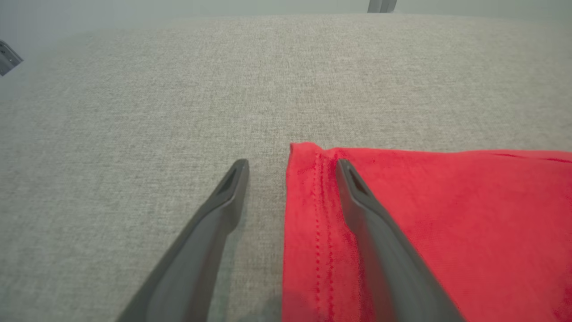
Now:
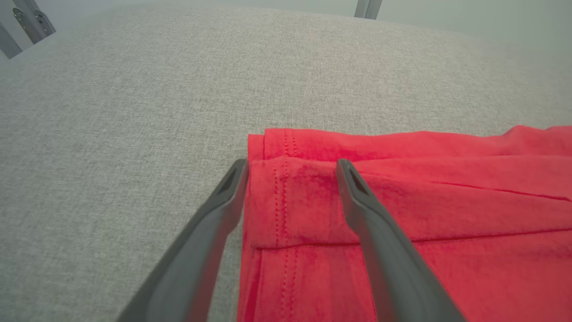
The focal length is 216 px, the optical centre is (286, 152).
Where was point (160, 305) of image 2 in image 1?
on the gripper
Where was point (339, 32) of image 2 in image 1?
[388, 62]
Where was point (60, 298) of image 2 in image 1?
out of view
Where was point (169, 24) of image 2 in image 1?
[113, 81]
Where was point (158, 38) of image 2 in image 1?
[93, 119]
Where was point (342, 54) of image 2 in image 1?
[413, 121]
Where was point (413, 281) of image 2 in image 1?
on the gripper
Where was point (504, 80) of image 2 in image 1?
out of view
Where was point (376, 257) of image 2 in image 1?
on the gripper
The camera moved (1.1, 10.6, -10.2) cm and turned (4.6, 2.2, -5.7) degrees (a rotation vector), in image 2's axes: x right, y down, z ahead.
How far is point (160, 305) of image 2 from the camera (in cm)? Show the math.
Match in image 1: it moves with the camera, so can't triangulate
Depth: about 5.2 cm
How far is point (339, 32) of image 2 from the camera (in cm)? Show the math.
Match in image 1: (388, 62)
Lens distortion: small
Without the rotation = (388, 62) rotated by (-4.6, -2.2, 5.7) degrees = (383, 93)
Shift in y = 93 - 32 = 61 px
Pixels from centre = 93 - 152 = -59 px
Depth = (focal length * move down - pixels from centre * move ahead) / shift = (216 * 10.6 - (-59) * (-10.2)) / 61 = (2289.6 - 601.8) / 61 = 1687.8 / 61 = 27.7 cm
